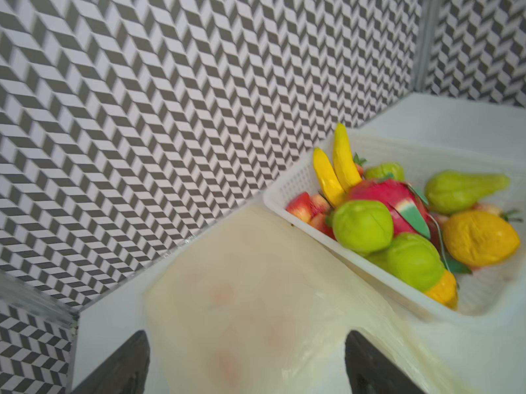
<question>If we want the gripper closer to the yellow fruit at pixel (480, 238), do we nudge it right or left?
A: right
B: left</question>
<answer>A: right</answer>
<question>Take the bumpy green fruit at pixel (362, 219) as the reference point: in the frame, is the white basket at pixel (493, 290) up or down from it?
A: up
B: down</question>
<answer>B: down</answer>
<question>Horizontally in the image, is the yellow fruit at pixel (480, 238) on the left or the right of the bumpy green fruit at pixel (362, 219)?
A: left
B: right</question>
<answer>B: right</answer>
<question>Could you check if the bumpy green fruit at pixel (362, 219) is to the left or right of the white basket at pixel (493, 290) in this image?
A: right
B: left</question>
<answer>B: left</answer>
<question>Would the gripper's fingertips stop short of the bumpy green fruit at pixel (362, 219) on a forward move of 500 mm?
A: Yes
B: No</question>
<answer>B: No</answer>
